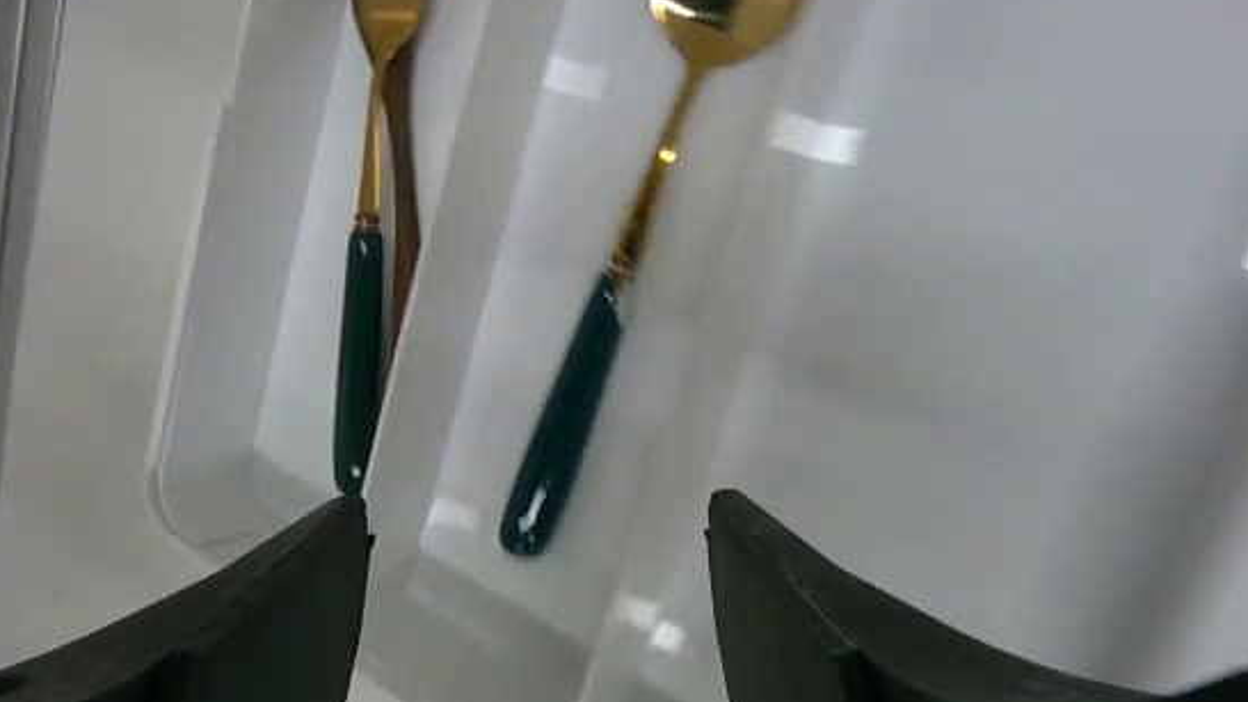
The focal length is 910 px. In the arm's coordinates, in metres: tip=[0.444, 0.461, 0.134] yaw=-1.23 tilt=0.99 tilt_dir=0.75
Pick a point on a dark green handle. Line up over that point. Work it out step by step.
Dark green handle: at (565, 417)
Spot straight below the gripper: (731, 470)
Gap right in the picture ≈ -0.044 m
Gap up in the picture ≈ 0.013 m
Picture right, in the arm's axes = (cos(yaw), sin(yaw)) = (cos(-1.23), sin(-1.23)) = (0.334, -0.942)
Picture up, in the arm's axes = (-sin(yaw), cos(yaw)) = (0.942, 0.334)
Move = gap right * picture right + gap up * picture up = -0.044 * (0.334, -0.942) + 0.013 * (0.942, 0.334) = (-0.002, 0.046) m
Goal = tip + move = (0.444, 0.461) + (-0.002, 0.046) = (0.442, 0.507) m
Length of the move = sqrt((-0.002)^2 + 0.046^2) = 0.046 m
Already lined up (within 0.02 m)? 0.046 >= 0.02, so no
